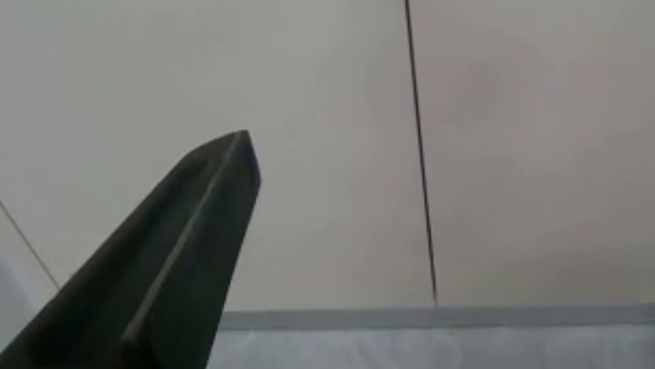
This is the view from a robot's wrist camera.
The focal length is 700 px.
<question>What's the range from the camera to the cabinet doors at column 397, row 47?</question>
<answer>20.3 inches</answer>
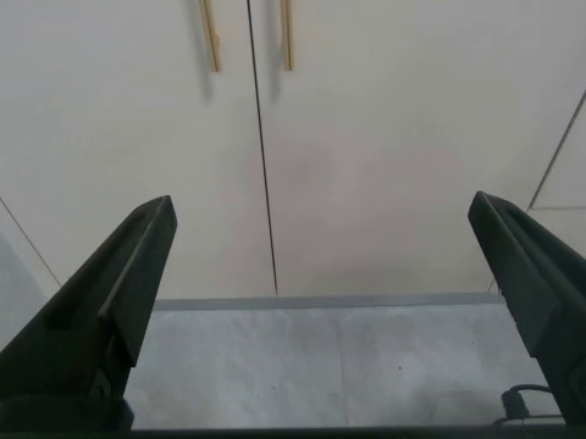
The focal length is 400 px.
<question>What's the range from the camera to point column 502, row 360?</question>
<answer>28.6 inches</answer>
